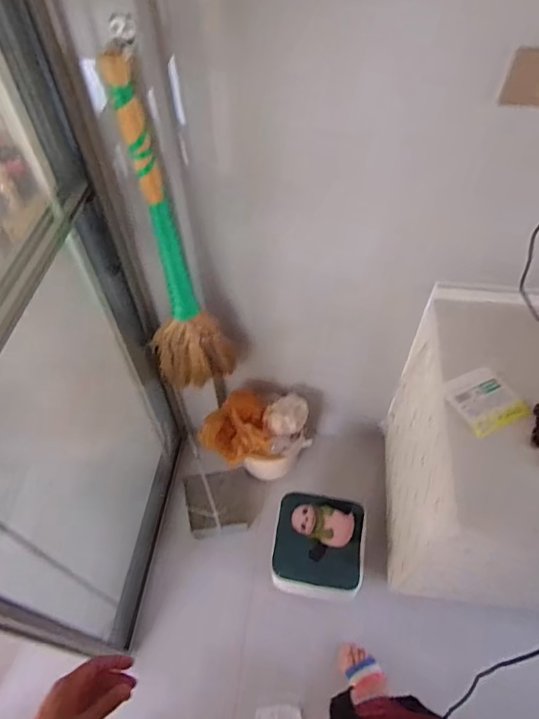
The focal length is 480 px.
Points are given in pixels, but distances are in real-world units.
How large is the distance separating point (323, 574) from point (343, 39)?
4.929 ft

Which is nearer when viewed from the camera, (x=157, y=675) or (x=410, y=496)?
(x=410, y=496)

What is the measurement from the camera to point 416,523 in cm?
119.7

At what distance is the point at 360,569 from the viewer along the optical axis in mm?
1367

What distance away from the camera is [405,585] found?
1.282 metres

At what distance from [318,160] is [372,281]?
16.69 inches

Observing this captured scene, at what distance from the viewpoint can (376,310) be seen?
1623 millimetres

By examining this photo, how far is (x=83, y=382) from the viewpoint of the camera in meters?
1.511

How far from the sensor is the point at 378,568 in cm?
168.3

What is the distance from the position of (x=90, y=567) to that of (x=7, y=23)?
142.7 cm

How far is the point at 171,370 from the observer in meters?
1.415

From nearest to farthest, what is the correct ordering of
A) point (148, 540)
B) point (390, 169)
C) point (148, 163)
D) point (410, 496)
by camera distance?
1. point (148, 163)
2. point (410, 496)
3. point (390, 169)
4. point (148, 540)

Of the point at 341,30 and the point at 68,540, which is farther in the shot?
the point at 68,540

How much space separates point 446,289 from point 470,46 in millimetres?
556

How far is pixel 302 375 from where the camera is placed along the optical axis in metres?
1.771

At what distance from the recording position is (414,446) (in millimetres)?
1277

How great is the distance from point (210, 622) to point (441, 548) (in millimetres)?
824

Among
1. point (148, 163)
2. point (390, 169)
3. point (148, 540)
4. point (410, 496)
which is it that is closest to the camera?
point (148, 163)

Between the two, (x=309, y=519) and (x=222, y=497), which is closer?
(x=309, y=519)

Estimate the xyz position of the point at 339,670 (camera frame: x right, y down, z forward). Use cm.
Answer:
(20.5, 90.8, 139.7)

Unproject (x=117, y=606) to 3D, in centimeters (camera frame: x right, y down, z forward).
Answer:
(-46.9, 76.0, 147.4)

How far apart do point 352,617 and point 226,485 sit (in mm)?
571

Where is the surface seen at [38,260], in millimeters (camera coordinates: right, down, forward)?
(-393, -169, 815)
